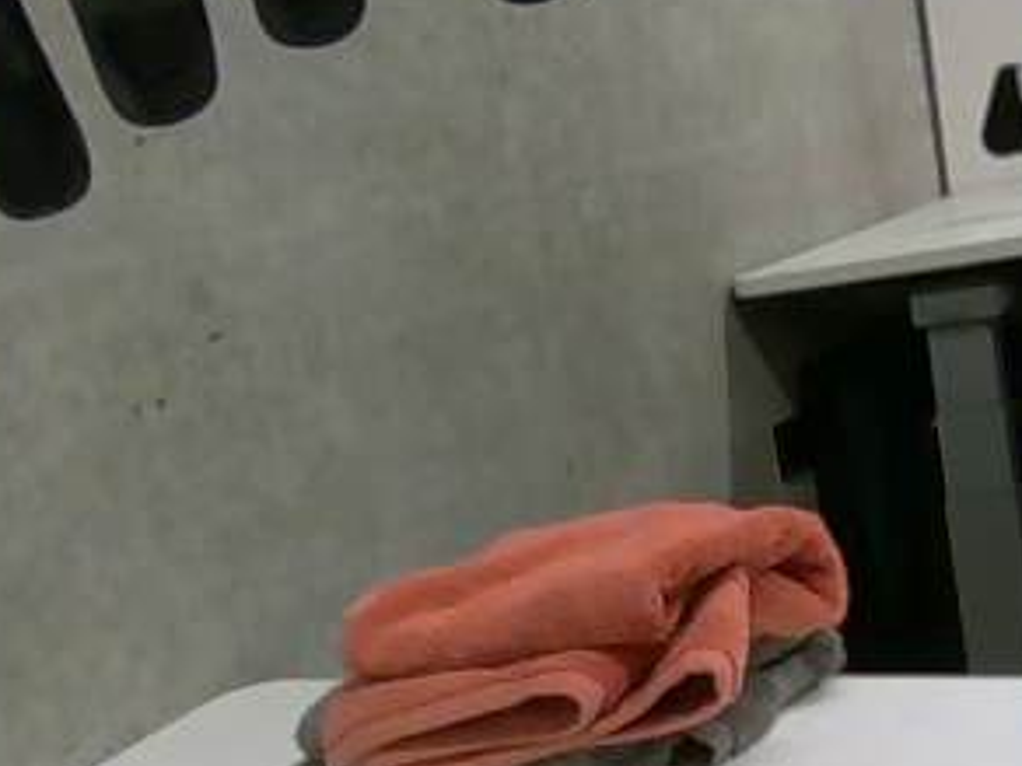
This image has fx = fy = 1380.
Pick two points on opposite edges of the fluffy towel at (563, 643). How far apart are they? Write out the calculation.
True size ≈ 26.8 cm
Edge pixels: (339, 700), (841, 573)
Size in the image = √((841 - 339)² + (700 - 573)²) = 518 px
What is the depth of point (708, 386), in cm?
173.0
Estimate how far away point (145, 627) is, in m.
0.93
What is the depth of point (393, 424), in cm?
116.4
